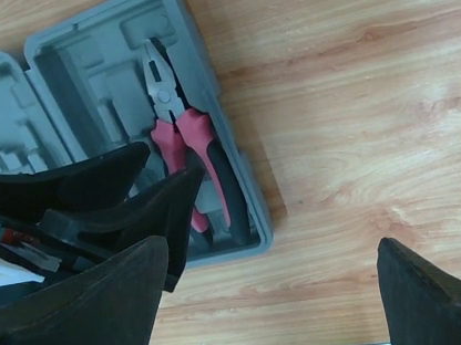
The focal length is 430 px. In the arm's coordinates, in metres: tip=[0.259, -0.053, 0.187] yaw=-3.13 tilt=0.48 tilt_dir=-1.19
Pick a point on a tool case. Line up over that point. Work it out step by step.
Tool case: pixel (10, 119)
Spot straight below the gripper: (325, 119)
Gap right in the picture ≈ -0.253 m
Gap up in the picture ≈ -0.010 m
Picture right, in the arm's axes = (cos(yaw), sin(yaw)) = (cos(-3.13), sin(-3.13)) = (-1.000, -0.012)
Picture up, in the arm's axes = (-sin(yaw), cos(yaw)) = (0.012, -1.000)
Move = gap right × picture right + gap up × picture up = -0.253 × (-1.000, -0.012) + (-0.010) × (0.012, -1.000) = (0.253, 0.013) m
New position = tip + move = (0.259, -0.053) + (0.253, 0.013) = (0.512, -0.040) m
Distance to move = √(0.253² + 0.013²) = 0.253 m
Lined up already (within 0.02 m)? 0.253 ≥ 0.02, so no
